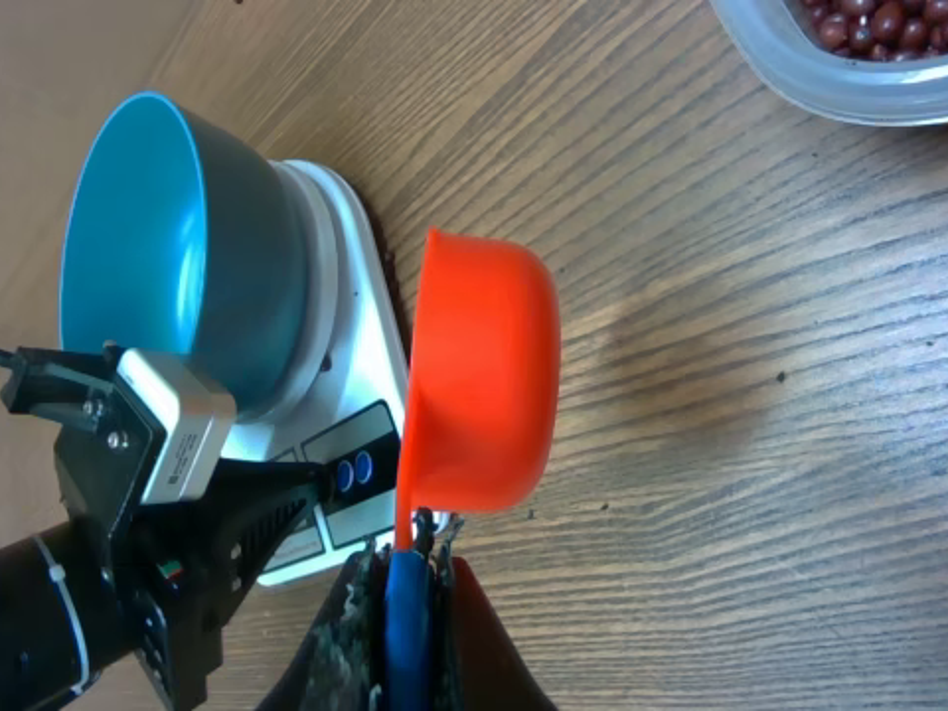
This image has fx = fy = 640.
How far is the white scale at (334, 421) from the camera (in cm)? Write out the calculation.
Real size ≈ 21.0 cm
Edge pixels: (298, 577), (339, 176)
Size in the image = √((339 − 298)² + (577 − 176)²) = 403 px
Distance from the camera = focal length × real size / size in the image = 640 × 21.0 / 403 = 33.3 cm
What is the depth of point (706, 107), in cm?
22.1
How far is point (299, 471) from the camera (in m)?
0.30
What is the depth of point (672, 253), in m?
0.23
